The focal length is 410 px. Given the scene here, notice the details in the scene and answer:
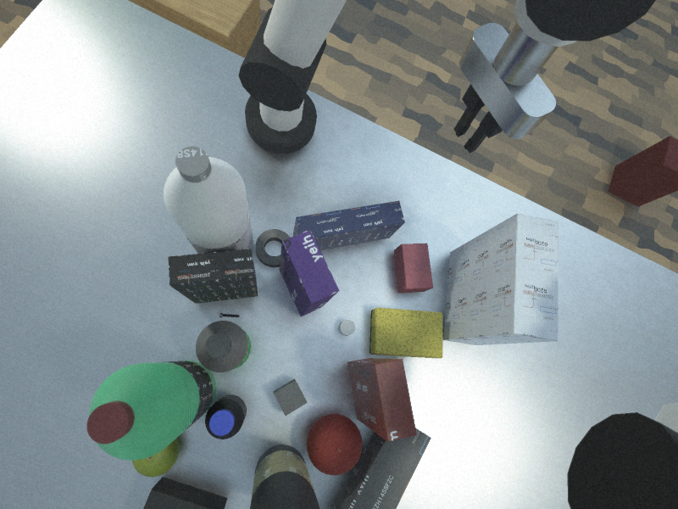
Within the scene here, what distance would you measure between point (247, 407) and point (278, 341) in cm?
10.8

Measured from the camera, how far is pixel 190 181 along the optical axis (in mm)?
391

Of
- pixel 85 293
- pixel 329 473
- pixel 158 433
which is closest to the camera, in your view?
pixel 158 433

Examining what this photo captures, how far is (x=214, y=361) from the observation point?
0.528 meters

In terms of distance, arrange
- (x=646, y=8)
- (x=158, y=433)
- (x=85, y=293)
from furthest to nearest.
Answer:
(x=85, y=293), (x=158, y=433), (x=646, y=8)

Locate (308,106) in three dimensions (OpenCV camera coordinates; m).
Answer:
(-0.053, -0.261, 0.727)

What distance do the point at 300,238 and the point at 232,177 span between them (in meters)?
0.116

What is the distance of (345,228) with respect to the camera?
62.5cm

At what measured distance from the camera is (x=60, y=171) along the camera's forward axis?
666 mm

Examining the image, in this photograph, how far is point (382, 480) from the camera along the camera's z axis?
0.572 m

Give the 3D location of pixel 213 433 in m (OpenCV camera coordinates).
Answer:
(-0.157, 0.224, 0.517)

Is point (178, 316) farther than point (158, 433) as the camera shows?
Yes

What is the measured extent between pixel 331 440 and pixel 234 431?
0.132 meters

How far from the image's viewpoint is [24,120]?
67.6cm

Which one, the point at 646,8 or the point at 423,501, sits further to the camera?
the point at 423,501

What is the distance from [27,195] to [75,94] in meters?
0.191

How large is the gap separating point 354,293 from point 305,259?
206mm

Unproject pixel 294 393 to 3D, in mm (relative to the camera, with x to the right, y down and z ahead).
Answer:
(-66, 205, 609)

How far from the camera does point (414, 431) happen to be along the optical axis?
483 millimetres

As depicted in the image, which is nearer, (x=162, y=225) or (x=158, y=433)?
(x=158, y=433)

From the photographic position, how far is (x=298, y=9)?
452mm

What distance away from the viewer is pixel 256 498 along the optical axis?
43.6 cm

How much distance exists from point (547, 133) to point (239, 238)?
1.624 metres
